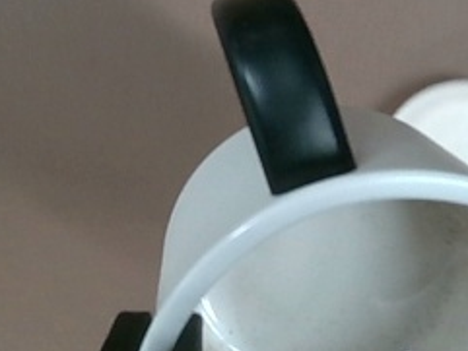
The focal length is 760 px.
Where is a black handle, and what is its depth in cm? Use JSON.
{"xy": [276, 82], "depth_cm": 12.9}
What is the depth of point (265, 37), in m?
0.13
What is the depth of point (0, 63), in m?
0.35
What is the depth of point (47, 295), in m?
0.36
